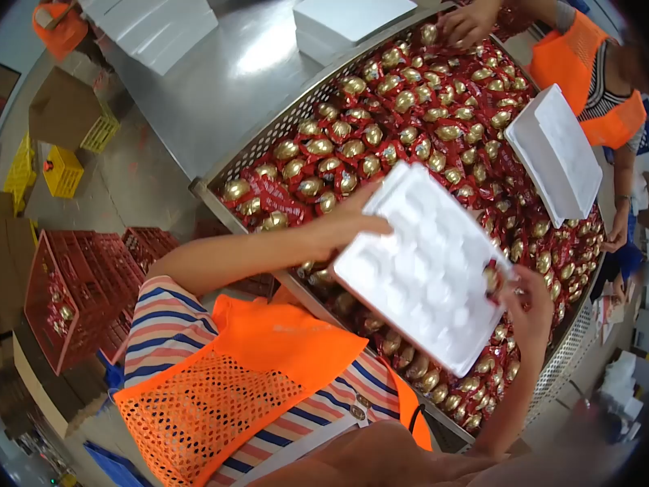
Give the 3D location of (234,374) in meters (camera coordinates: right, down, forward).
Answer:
(-0.091, 0.135, 0.221)

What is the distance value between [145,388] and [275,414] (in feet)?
0.383

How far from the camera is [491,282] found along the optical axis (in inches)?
12.93

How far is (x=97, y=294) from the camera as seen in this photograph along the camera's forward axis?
1.651 ft

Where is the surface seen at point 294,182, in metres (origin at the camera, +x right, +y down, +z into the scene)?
(-0.058, -0.120, 0.481)

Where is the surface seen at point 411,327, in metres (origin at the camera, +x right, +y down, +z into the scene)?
(0.121, 0.114, 0.315)

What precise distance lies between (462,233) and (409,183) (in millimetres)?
118

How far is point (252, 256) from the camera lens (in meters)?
0.306

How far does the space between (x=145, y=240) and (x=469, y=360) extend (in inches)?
50.49

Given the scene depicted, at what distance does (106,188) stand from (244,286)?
1.631 m

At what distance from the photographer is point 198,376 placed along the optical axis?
0.190m

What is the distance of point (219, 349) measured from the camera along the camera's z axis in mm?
247

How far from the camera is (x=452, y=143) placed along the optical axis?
50.5cm

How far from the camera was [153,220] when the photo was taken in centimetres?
141.3

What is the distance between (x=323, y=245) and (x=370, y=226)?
0.206 feet

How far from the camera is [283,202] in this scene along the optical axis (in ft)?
1.582

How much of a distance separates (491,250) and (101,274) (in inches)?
40.92

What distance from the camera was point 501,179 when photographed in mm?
491
